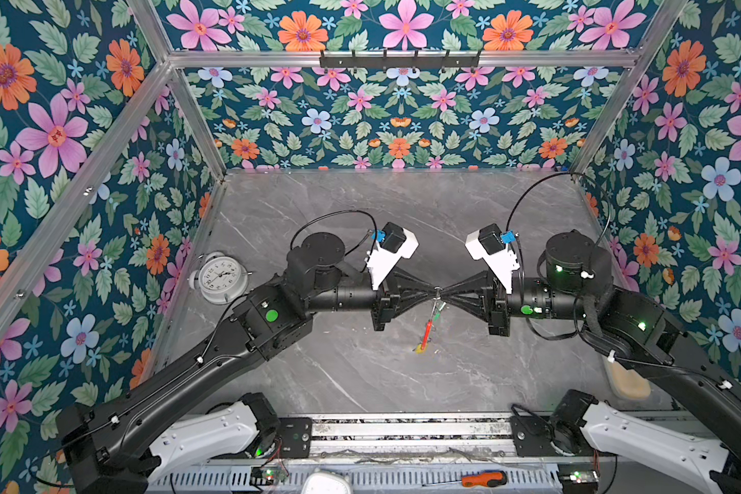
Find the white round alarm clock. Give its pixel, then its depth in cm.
(220, 278), 94.0 cm
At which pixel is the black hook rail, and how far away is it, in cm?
(449, 61), 93.3 cm
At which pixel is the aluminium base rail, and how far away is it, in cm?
(368, 437), 76.6 cm
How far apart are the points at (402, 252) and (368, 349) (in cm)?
45.2
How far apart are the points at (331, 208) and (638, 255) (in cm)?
85.9
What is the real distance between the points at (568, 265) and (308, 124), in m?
0.87
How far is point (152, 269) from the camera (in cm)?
93.1
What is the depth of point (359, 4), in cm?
85.9
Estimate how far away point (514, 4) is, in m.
0.86
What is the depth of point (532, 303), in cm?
51.1
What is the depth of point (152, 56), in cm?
92.2
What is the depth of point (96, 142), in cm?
74.0
